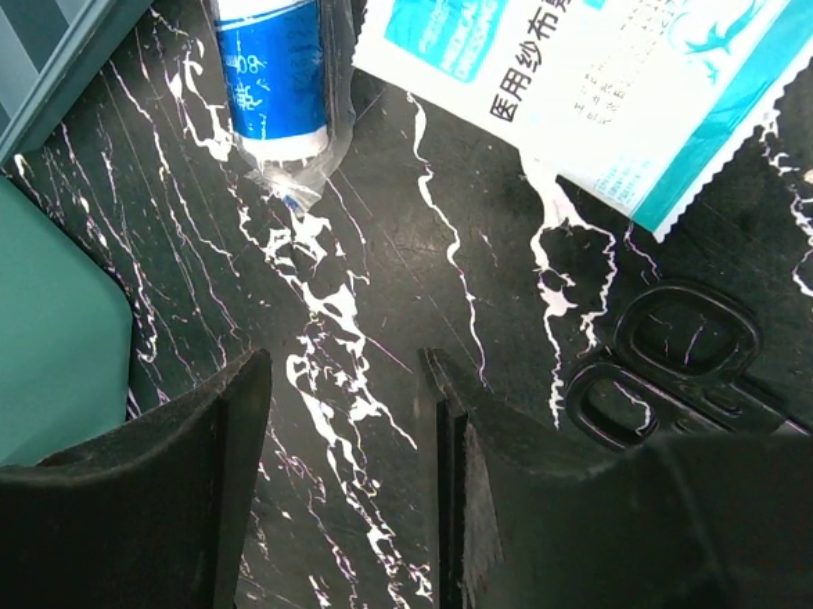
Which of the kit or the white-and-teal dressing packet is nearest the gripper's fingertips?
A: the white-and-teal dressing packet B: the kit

A: the white-and-teal dressing packet

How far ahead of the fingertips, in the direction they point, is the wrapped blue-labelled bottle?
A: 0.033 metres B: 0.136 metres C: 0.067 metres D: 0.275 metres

C: 0.067 metres

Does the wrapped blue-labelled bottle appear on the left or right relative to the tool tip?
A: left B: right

A: left

